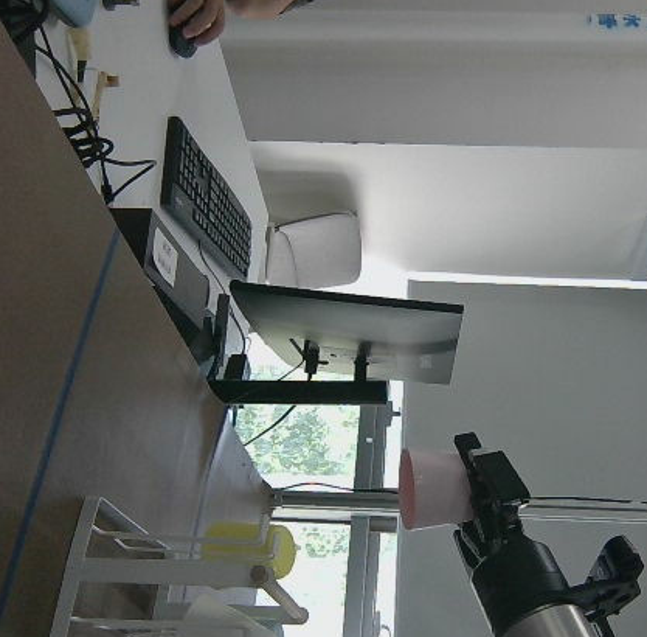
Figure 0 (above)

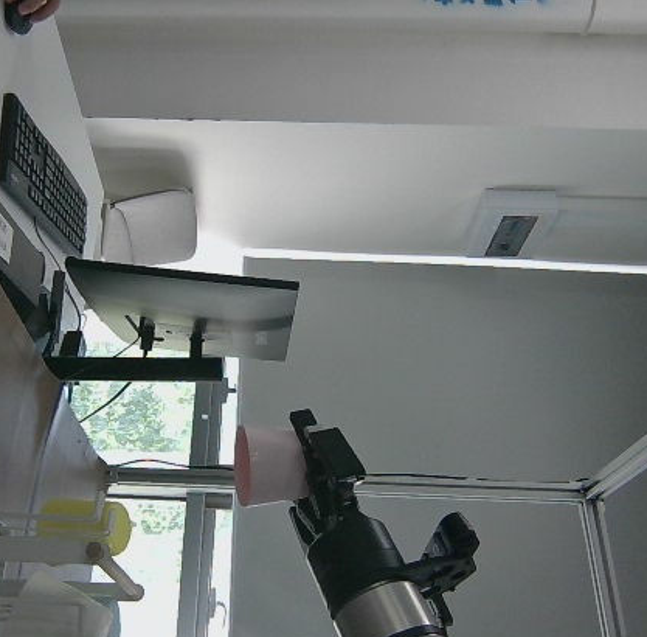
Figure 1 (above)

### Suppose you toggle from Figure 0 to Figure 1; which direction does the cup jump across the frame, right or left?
left

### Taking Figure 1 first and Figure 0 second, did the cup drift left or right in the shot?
right

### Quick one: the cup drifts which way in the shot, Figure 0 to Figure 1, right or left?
left

